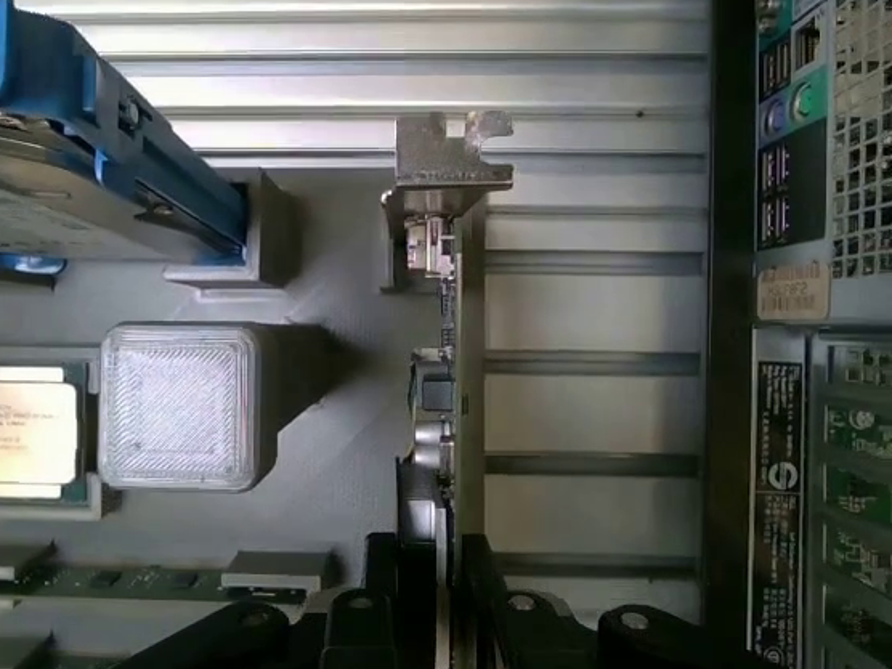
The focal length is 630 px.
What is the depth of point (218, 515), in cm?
23.6
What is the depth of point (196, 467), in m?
0.098
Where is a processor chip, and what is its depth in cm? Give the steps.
Location: (23, 424)
Opposite edges: (23, 382), (23, 483)
Apparent size = 483 - 382 = 101 px
True size ≈ 3.6 cm
Distance = focal length * true size / apparent size = 630 * 3.6 / 101 = 22.5 cm
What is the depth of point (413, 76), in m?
0.245
